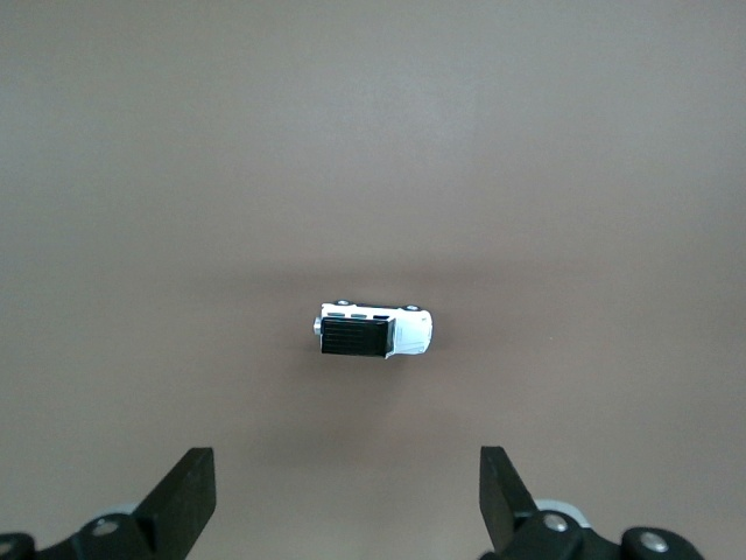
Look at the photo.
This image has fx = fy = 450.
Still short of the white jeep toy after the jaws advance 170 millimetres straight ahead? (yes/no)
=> yes
